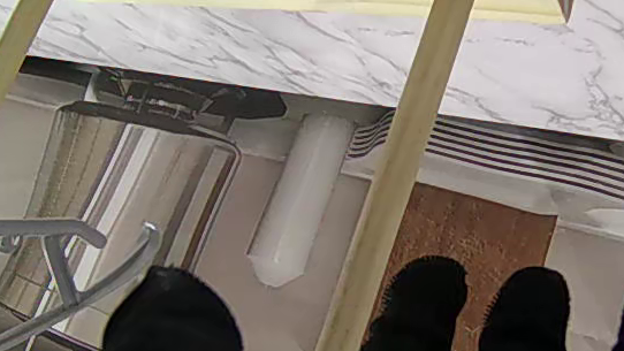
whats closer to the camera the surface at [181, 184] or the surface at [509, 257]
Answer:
surface at [509, 257]
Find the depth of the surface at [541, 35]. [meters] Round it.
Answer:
0.31
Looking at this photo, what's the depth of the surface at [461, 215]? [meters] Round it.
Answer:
0.50
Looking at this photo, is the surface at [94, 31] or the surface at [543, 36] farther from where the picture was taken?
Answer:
surface at [94, 31]
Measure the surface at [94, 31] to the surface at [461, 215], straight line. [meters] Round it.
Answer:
0.36
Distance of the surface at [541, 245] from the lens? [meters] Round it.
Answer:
0.47
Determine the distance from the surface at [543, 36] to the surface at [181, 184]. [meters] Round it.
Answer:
0.44
